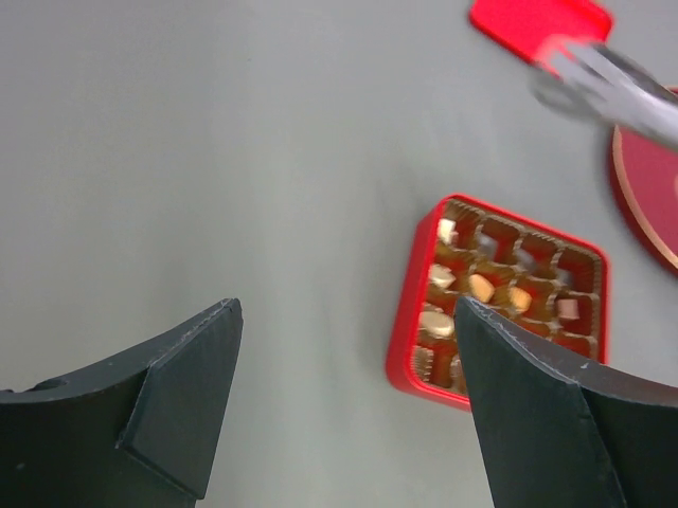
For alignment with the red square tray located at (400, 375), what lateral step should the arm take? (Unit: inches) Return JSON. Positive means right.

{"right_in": 1.8}

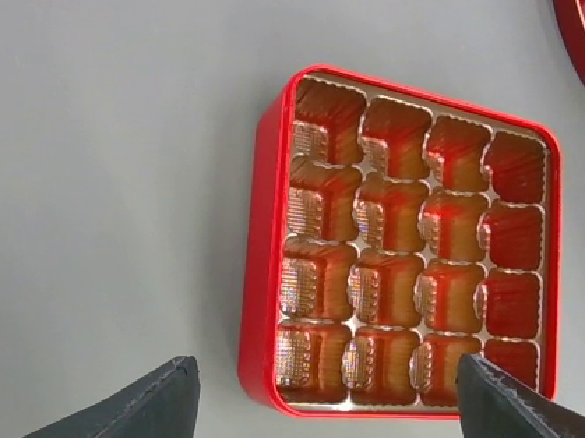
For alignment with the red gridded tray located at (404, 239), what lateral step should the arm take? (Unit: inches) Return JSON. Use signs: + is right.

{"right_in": 1.8}

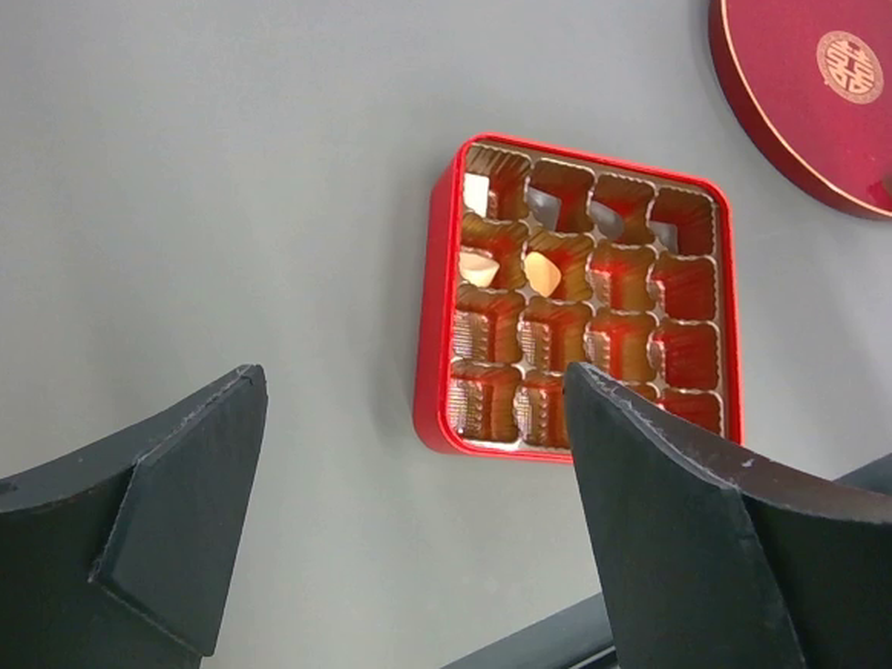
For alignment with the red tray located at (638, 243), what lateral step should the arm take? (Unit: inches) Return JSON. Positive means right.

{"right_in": 5.8}

